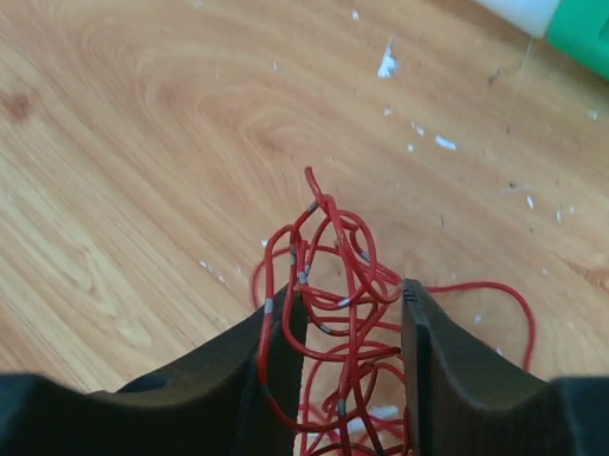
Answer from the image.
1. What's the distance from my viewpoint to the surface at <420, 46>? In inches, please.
7.9
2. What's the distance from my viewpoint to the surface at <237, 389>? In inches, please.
3.0
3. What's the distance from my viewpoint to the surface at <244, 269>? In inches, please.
7.9
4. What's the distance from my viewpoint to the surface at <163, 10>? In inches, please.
9.6
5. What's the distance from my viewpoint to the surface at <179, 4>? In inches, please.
9.6
